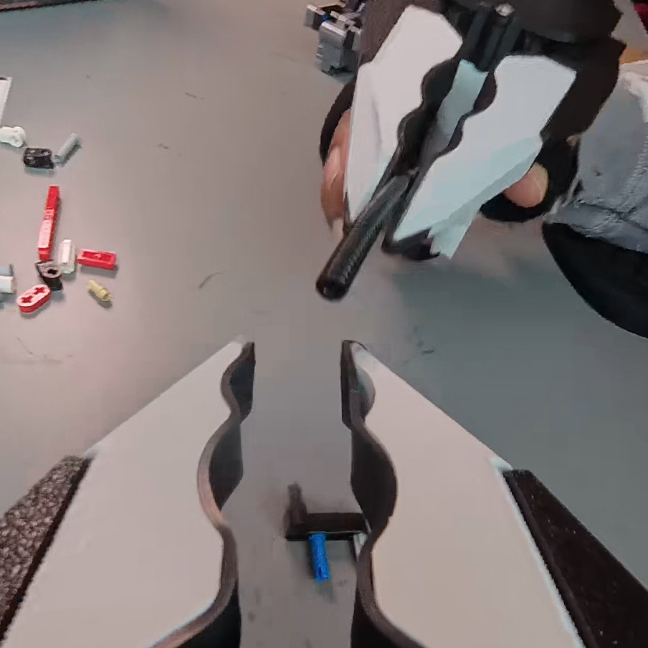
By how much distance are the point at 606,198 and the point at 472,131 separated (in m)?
0.19

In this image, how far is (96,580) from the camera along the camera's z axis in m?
0.07

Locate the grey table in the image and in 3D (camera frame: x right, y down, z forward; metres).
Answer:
(131,315), at (-0.088, -0.001, 0.260)

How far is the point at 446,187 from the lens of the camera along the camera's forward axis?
0.592 ft

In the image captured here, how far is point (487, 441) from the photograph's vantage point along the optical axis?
0.839 feet

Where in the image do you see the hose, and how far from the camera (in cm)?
[358, 241], 15.9 cm

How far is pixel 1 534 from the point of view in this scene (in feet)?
0.25

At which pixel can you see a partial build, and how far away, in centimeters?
[343,18], 48.3 centimeters

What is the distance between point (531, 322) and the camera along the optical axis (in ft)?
1.07

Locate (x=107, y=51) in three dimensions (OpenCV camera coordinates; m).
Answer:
(-0.158, -0.189, 0.442)

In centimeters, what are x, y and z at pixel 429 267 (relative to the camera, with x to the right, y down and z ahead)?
(5.8, -2.8, 34.3)

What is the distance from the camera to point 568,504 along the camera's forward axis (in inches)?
9.45

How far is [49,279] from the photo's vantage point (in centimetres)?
25.5

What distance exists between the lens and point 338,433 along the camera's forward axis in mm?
239

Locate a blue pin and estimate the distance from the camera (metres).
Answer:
(317, 539), 0.194 metres
